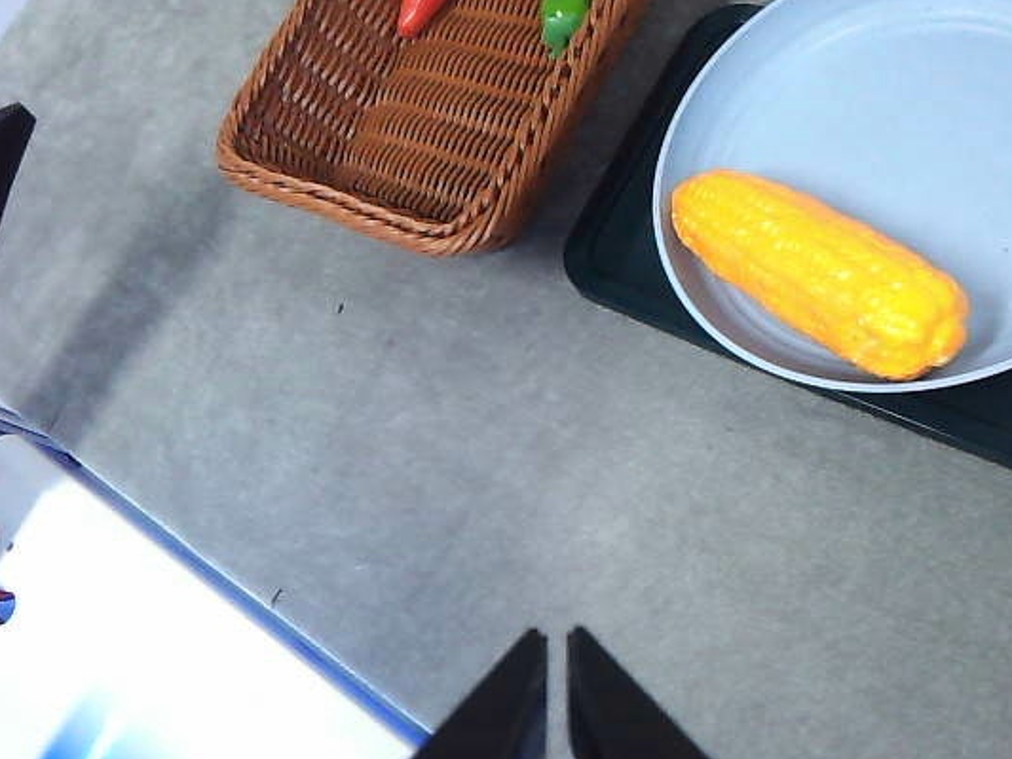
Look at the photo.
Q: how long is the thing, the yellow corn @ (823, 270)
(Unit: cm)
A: 12.9 centimeters
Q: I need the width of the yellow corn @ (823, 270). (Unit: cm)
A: 4.4 centimeters
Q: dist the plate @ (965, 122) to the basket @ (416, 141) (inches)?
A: 10.6 inches
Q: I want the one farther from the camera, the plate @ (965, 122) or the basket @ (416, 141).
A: the basket
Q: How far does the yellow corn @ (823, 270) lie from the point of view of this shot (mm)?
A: 314 millimeters
